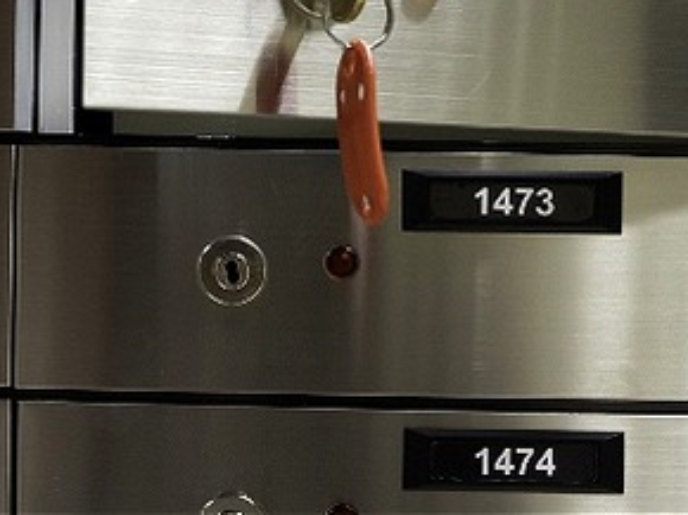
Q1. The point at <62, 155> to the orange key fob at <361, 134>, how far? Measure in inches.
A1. 6.4

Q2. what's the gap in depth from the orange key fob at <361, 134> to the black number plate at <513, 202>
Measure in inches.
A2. 5.2

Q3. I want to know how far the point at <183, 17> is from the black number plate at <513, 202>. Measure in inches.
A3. 6.6

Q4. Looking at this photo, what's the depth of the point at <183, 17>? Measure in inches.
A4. 23.1

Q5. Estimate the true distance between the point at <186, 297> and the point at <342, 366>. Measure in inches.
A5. 2.0

